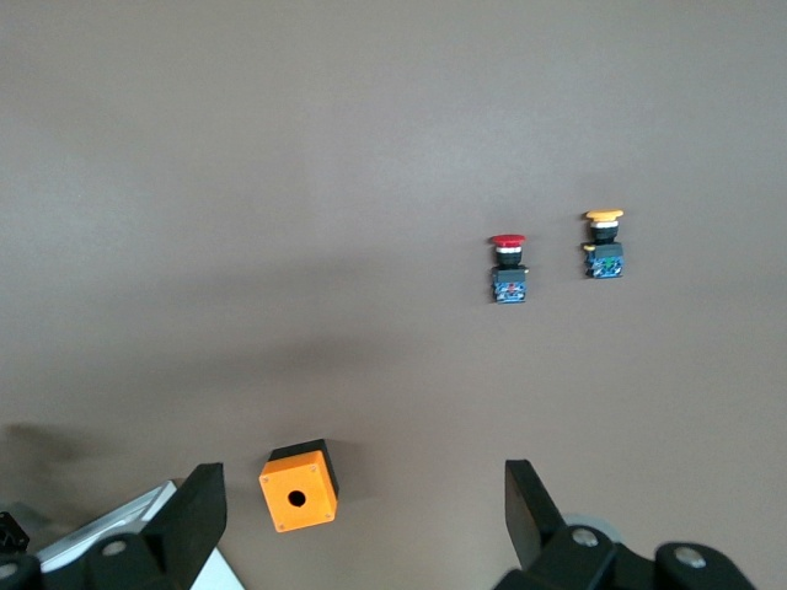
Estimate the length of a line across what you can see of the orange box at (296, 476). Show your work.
Actual size ≈ 9.8 cm
Endpoints: (289, 446), (309, 526)
Apparent size = √((309 - 289)² + (526 - 446)²) = 82 px
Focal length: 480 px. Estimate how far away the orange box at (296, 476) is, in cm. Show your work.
Distance = focal length · actual size / apparent size = 480 · 9.8 / 82 = 57.4 cm
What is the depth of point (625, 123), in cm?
53.8
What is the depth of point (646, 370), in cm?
59.5
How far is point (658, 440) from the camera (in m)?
0.613
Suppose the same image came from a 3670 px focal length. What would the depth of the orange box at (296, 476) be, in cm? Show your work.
Distance = focal length · actual size / apparent size = 3670 · 9.8 / 82 = 438.6 cm
